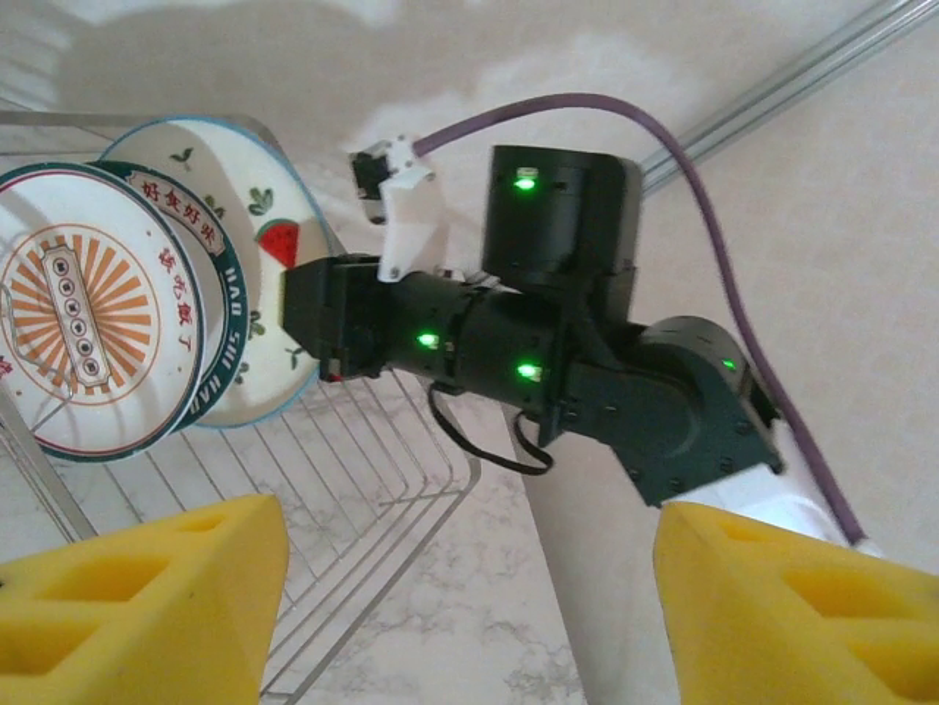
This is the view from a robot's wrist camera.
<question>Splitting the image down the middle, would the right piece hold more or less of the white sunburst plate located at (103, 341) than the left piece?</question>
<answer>less</answer>
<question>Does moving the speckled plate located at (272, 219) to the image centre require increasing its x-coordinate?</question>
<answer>yes</answer>
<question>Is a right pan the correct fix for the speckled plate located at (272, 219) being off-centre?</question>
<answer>no</answer>
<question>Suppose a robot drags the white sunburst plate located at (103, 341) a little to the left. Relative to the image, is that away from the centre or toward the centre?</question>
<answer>away from the centre</answer>
